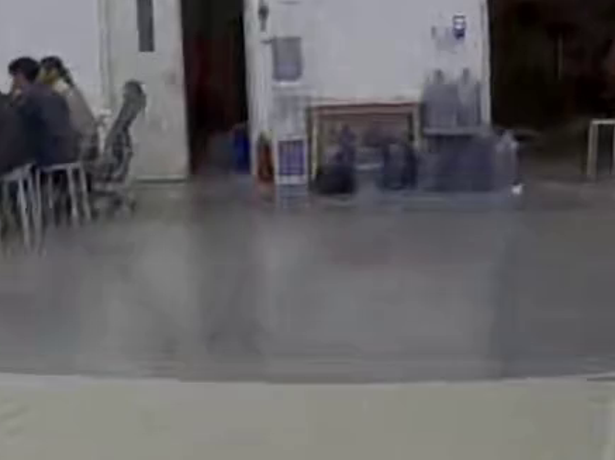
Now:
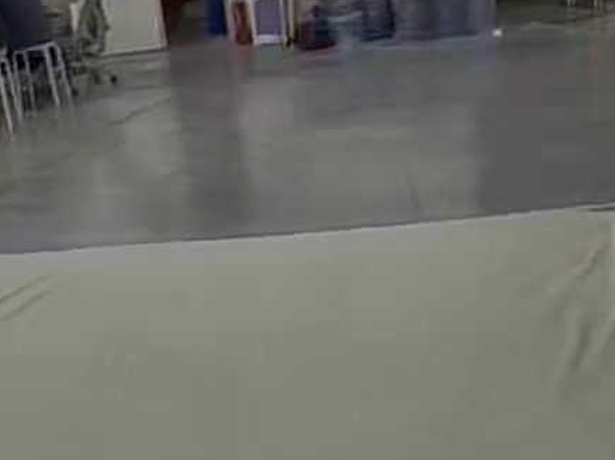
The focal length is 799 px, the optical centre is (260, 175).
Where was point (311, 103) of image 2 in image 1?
[327, 246]
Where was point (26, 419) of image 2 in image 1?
out of view
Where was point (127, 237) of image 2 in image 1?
[131, 365]
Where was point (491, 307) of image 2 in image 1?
out of view
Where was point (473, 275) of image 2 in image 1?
[468, 436]
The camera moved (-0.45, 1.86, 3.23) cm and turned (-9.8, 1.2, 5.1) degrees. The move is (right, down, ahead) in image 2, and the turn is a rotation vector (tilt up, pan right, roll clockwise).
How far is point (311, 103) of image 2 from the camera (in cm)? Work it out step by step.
Match in image 1: (327, 246)
Lens distortion: small
With the camera's turn undone = (327, 246) rotated by (9.8, -1.2, -5.1) degrees = (310, 104)
Parallax in x = 310 - 311 = -1 px, too small to triangulate
Estimated depth ≈ 473.5 cm
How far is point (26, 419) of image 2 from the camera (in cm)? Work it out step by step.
Match in image 1: out of view, so can't triangulate
Estimated depth ≈ 97.9 cm
